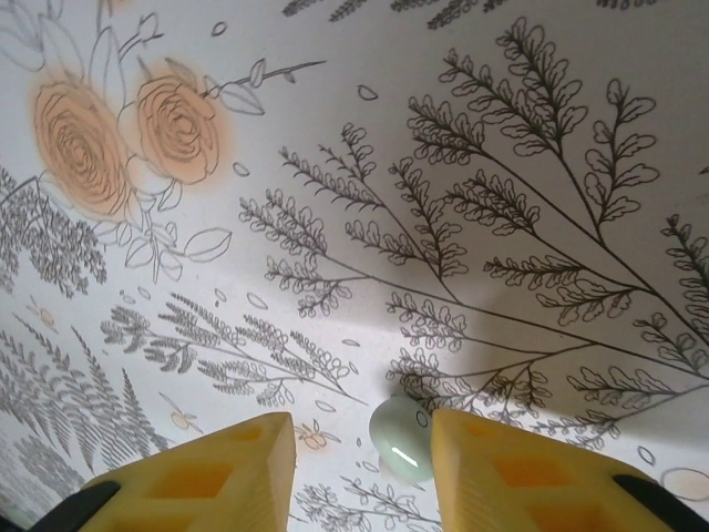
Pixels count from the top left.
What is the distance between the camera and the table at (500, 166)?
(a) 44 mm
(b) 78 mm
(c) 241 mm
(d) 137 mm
(b)
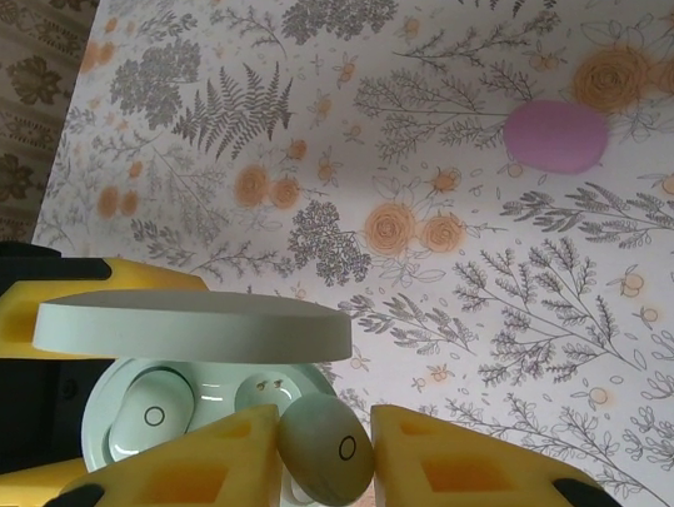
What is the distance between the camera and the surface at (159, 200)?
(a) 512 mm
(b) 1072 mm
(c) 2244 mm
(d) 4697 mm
(a)
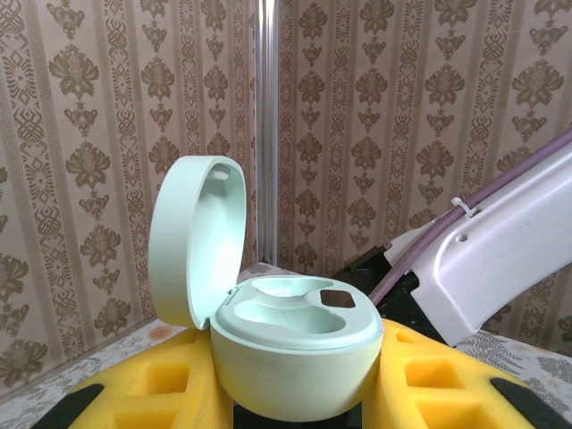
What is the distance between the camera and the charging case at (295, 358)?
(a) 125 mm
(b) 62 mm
(b)
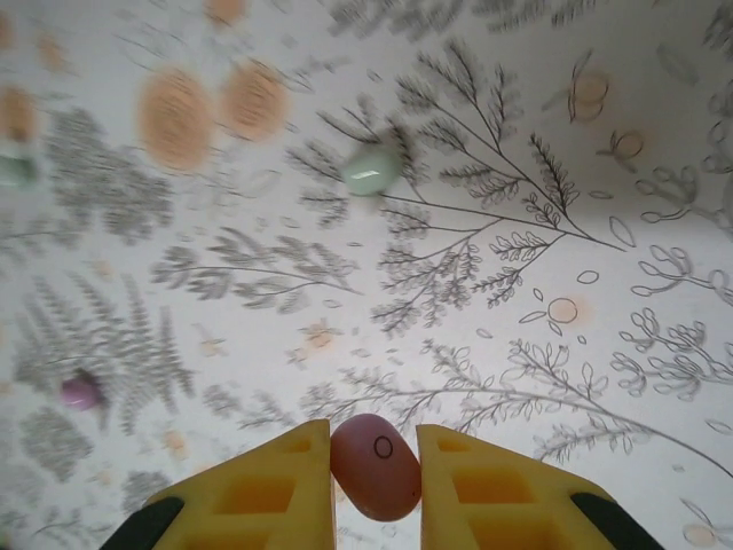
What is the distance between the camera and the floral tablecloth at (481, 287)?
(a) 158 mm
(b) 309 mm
(a)
